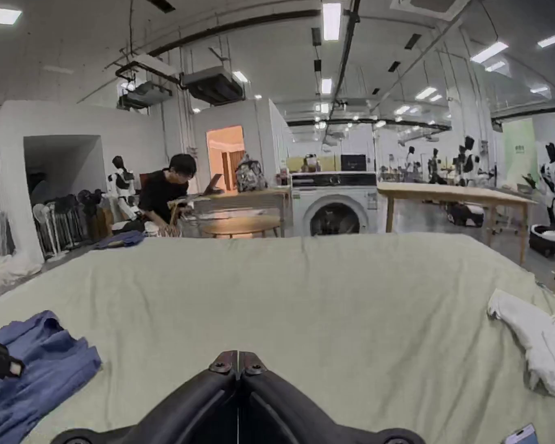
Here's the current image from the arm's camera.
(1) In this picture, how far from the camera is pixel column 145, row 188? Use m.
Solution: 1.749 meters
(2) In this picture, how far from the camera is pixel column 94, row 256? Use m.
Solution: 0.866 meters
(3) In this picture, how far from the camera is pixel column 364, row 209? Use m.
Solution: 1.525 meters
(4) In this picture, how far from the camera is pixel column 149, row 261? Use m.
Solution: 0.800 meters
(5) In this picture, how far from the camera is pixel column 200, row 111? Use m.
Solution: 6.391 meters
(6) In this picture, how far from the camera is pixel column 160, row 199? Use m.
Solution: 1.778 meters
